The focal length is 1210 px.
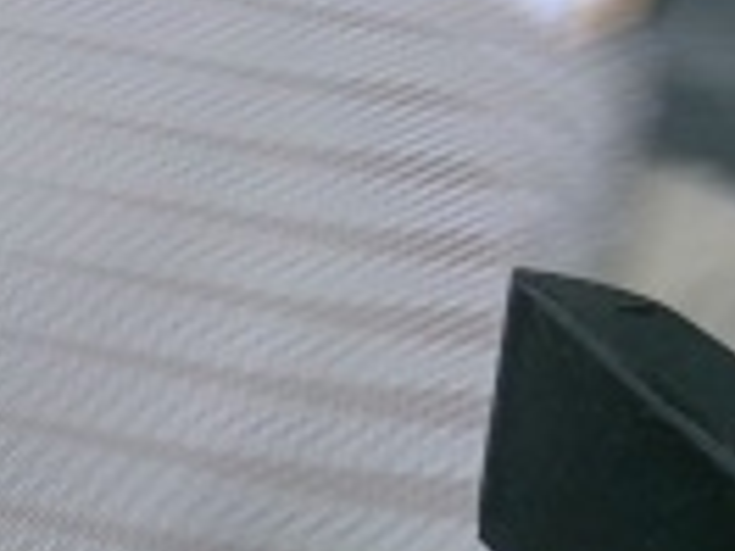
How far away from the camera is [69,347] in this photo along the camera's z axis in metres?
0.176

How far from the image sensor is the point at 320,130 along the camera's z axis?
222 mm

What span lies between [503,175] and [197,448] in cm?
8.5

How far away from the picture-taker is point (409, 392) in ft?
0.636

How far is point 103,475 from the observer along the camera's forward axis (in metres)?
0.169

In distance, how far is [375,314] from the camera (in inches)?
7.91

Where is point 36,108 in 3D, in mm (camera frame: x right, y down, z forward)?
(-56, -29, 201)

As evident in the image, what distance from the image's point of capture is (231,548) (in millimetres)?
172

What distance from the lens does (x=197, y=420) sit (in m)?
0.178

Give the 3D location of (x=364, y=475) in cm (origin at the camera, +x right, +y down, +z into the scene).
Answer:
(-0.1, 3.0, 18.6)

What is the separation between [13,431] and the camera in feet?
0.546

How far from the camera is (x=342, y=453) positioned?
0.185 metres

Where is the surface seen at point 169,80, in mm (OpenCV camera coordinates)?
(-36, -35, 216)
